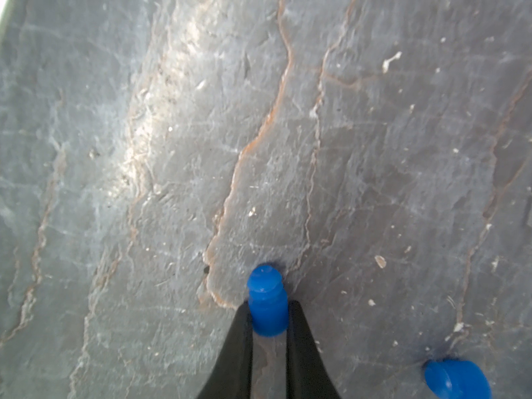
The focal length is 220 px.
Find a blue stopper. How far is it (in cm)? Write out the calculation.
Location: (266, 295)
Endpoints: (248, 304), (287, 297)
Size in pixels = √((287 - 248)² + (304 - 297)²) = 40 px
True size ≈ 1.5 cm
Depth = focal length × true size / size in pixels = 220 × 1.5 / 40 = 8.2 cm
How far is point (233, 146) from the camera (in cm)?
8.5
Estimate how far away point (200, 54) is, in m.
0.078
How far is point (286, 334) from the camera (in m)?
0.102
